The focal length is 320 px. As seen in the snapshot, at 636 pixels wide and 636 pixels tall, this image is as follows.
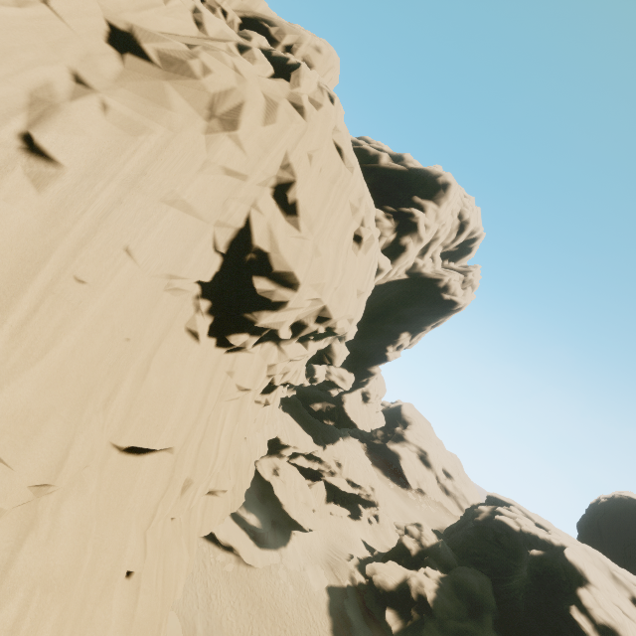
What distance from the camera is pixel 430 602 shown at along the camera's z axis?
29875 mm

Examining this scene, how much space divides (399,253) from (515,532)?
36.6 m

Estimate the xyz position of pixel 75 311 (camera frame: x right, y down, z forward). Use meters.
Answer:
(-5.23, -0.14, 6.84)

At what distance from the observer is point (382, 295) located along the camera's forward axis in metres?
39.8

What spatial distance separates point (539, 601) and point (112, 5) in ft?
160

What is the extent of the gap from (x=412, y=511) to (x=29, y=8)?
9410cm

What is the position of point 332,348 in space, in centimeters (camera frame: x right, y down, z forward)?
(122, 257, 2692)

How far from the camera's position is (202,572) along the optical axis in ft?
89.7

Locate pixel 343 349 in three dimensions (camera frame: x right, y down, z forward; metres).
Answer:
(2.19, 2.70, 27.47)

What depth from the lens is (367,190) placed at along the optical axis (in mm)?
17266

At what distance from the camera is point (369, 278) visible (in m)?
18.1

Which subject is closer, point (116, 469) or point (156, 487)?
point (116, 469)

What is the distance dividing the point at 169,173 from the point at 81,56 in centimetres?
347

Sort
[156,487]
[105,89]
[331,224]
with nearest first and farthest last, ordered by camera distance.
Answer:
[105,89] < [156,487] < [331,224]

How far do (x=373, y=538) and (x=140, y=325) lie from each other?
6084 cm

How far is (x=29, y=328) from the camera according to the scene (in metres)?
5.77

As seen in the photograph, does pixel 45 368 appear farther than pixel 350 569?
No

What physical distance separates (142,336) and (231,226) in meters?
4.59

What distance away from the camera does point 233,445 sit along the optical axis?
13766mm

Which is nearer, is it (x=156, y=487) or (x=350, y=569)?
(x=156, y=487)

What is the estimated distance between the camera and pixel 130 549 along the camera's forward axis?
7766 millimetres

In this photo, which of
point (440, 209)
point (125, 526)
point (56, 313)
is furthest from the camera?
point (440, 209)

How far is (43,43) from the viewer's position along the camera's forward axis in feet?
23.6
